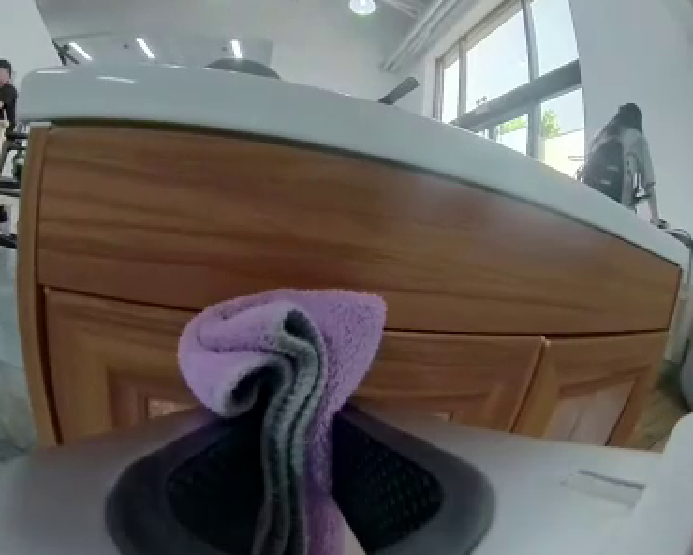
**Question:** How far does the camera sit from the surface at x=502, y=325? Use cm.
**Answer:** 14.6 cm

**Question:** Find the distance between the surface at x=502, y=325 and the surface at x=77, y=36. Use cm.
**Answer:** 767.3 cm

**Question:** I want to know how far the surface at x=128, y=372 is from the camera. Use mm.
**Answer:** 98 mm

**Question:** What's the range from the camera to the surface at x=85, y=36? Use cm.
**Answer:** 300.0 cm

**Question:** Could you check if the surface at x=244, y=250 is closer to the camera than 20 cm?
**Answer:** yes

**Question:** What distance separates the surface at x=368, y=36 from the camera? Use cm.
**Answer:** 523.0 cm

